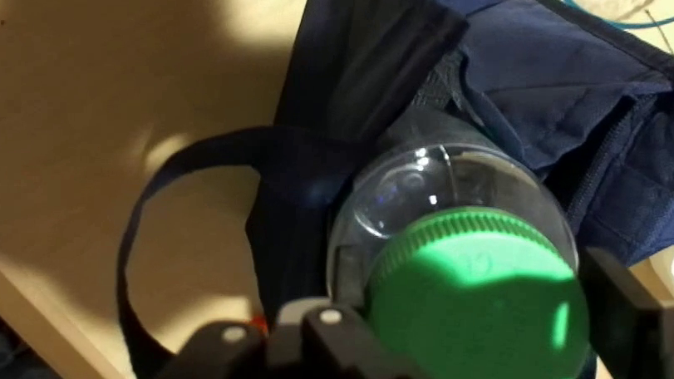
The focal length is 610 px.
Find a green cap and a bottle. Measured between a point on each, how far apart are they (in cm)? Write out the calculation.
Green cap: at (476, 301), depth ≈ 14.7 cm
Bottle: at (450, 244), depth ≈ 14.5 cm
Difference in the image plane ≈ 1.5 cm
Depth difference = 14.7 − 14.5 = 0.2 cm
Distance = √(difference in the image plane² + depth difference²) = √(1.5² + 0.2²) = 1.5 cm
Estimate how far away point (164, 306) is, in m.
0.53
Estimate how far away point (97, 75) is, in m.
0.42
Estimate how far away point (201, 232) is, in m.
0.49
